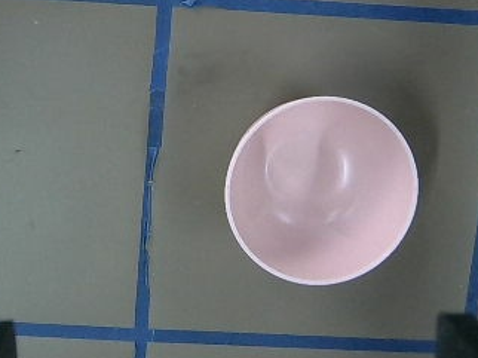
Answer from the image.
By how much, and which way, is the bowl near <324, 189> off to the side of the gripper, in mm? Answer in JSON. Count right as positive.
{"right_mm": 91}
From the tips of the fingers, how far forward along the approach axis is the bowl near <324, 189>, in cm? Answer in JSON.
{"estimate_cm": 31.3}
